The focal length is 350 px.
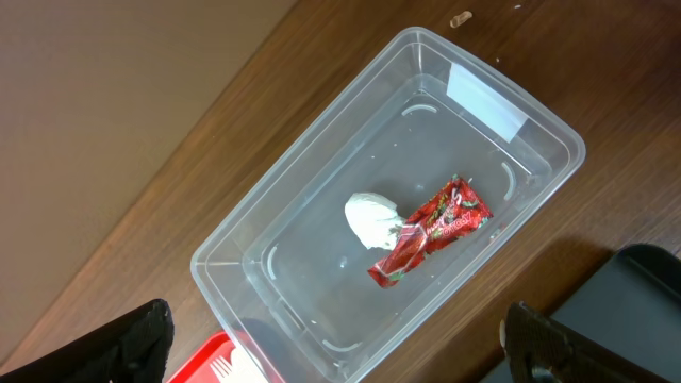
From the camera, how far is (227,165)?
45.9 cm

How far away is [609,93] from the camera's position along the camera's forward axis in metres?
0.344

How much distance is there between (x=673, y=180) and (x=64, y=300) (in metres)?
0.751

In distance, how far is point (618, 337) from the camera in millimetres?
302

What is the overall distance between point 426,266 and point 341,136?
164 mm

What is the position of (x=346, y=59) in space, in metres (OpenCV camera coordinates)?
(0.011, -0.166, 0.437)

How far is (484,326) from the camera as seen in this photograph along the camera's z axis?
0.337 meters

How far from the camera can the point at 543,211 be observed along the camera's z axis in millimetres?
341

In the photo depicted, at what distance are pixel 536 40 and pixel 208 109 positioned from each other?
413mm

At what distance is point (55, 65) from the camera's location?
0.300 m

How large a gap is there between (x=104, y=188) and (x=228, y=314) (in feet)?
0.860

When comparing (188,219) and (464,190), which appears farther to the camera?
(188,219)

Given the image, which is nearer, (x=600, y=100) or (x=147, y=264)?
(x=600, y=100)

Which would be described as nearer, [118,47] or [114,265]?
[118,47]

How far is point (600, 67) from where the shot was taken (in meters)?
0.351

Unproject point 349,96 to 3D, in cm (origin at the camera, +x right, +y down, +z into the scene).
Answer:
(1.1, -8.7, 32.0)

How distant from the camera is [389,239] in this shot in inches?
13.98
